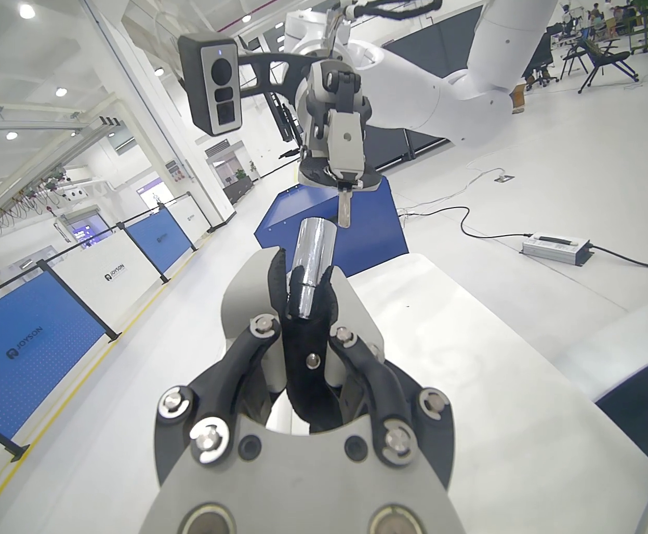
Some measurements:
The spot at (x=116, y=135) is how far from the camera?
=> Depth: 5.09 metres.
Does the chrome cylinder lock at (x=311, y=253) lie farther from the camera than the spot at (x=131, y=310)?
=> No.
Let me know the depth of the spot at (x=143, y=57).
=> Somewhere near 4.33 metres.
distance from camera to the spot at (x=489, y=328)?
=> I'd estimate 0.41 metres.
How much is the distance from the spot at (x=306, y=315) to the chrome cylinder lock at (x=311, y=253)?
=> Around 0.03 metres, point to point.
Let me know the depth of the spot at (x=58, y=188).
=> 4.84 metres or so.
